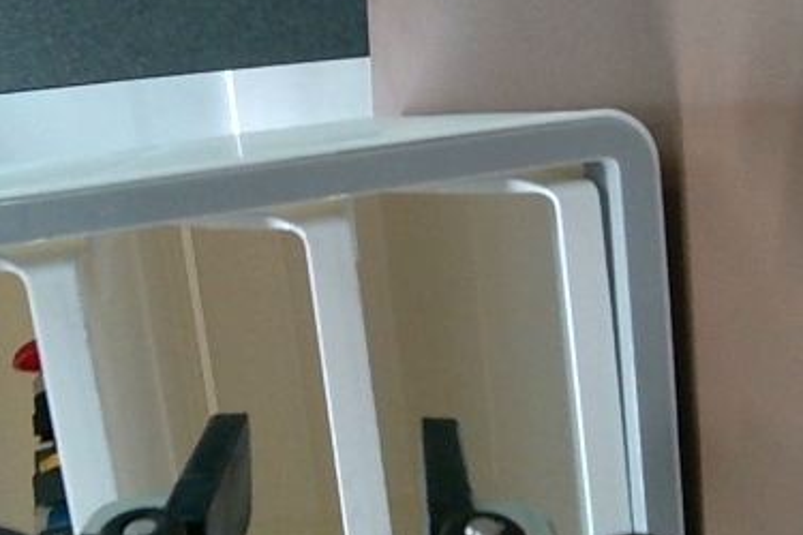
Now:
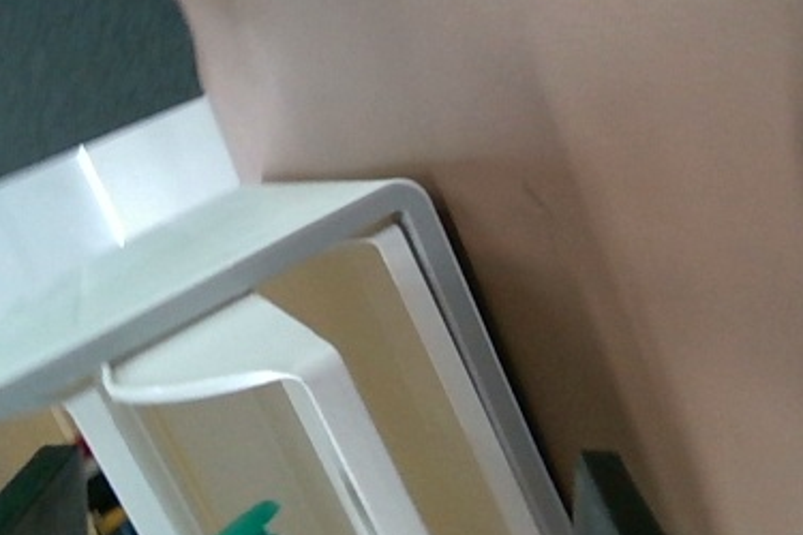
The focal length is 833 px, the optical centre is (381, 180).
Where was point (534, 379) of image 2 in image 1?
[731, 491]
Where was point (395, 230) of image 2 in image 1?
[586, 186]
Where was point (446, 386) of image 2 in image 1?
[584, 448]
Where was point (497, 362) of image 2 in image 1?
[675, 442]
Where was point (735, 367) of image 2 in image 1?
out of view
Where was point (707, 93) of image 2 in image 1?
out of view
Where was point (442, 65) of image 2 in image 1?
out of view
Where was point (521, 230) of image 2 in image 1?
out of view
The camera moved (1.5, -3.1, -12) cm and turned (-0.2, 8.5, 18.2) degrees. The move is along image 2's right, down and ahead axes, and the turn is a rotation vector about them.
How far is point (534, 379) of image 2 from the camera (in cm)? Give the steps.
Same point in image 1: (731, 491)
Lens distortion: small
With the camera's turn undone = (731, 491) rotated by (0.2, -8.5, -18.2) degrees = (668, 372)
Shift in x = 668 − 534 = 134 px
Pixels from centre = 668 − 381 = 287 px
Depth = (focal length × move right − pixels from centre × move ahead) / shift = (833 × 1.5 − 287 × (-12)) / 134 = (1249.5 − (-3444)) / 134 = 4693.5 / 134 = 35.0 cm
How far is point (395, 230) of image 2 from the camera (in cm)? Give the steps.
Same point in image 1: (586, 186)
Lens distortion: small
With the camera's turn undone = (586, 186) rotated by (0.2, -8.5, -18.2) degrees = (452, 139)
Shift in y = 139 − 230 = -91 px
Pixels from centre = 139 − 180 = -41 px
Depth = (focal length × move down − pixels from centre × move ahead) / shift = (833 × (-3.1) − (-41) × (-12)) / (-91) = (-2582.3 − 492) / (-91) = -3074.3 / (-91) = 33.8 cm
